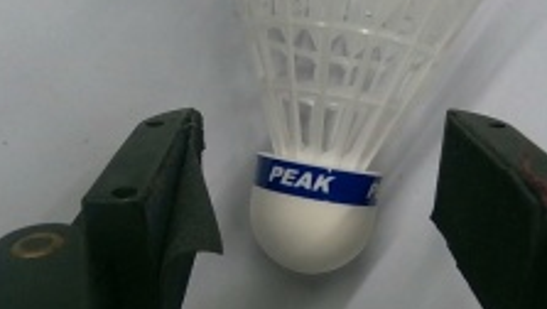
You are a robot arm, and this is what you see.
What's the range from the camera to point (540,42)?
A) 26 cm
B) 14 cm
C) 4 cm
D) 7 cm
B

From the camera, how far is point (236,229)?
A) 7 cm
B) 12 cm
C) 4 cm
B

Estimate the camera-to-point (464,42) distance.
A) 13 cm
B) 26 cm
A

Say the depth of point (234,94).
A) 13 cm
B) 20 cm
A

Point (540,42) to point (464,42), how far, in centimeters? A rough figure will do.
2 cm

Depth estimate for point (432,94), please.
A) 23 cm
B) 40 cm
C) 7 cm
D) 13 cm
D

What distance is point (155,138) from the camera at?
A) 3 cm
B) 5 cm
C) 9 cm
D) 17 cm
C

